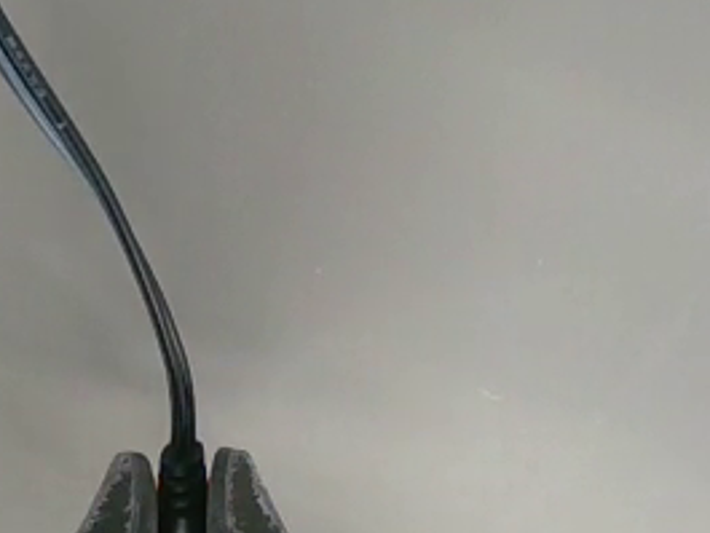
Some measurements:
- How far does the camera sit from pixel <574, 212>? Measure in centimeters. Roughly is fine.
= 15
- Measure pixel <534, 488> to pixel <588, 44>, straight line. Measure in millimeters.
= 71
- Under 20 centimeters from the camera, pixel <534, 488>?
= Yes
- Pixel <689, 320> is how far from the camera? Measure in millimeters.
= 158
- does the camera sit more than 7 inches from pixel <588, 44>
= No
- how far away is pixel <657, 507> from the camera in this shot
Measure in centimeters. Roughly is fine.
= 17
